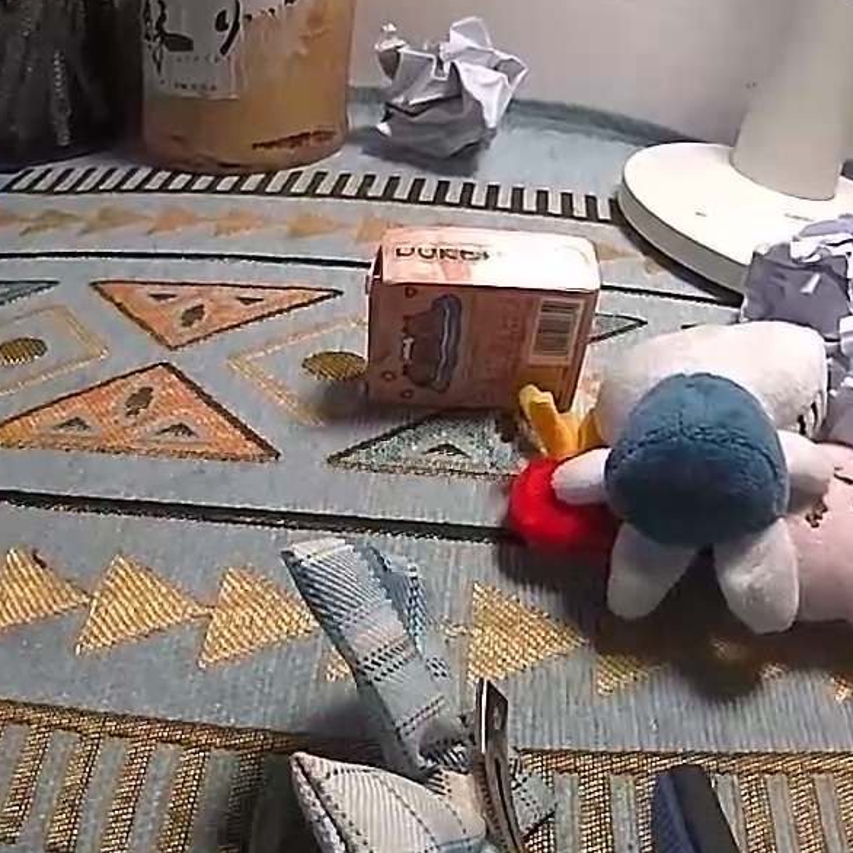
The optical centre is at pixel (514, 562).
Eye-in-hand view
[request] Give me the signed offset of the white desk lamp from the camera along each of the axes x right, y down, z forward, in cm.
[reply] (7.8, -14.5, 33.8)
